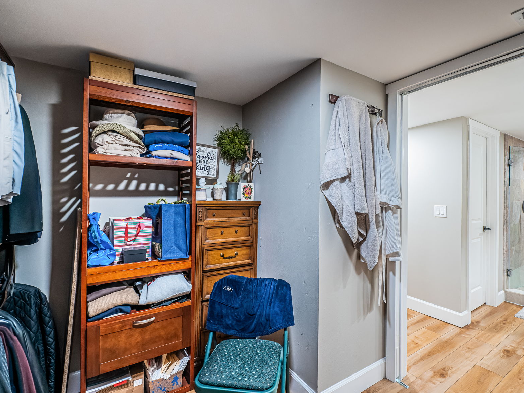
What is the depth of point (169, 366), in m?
1.959
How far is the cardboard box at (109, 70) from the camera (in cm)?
171.5
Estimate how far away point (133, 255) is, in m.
1.804
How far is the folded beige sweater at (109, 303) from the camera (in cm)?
175.3
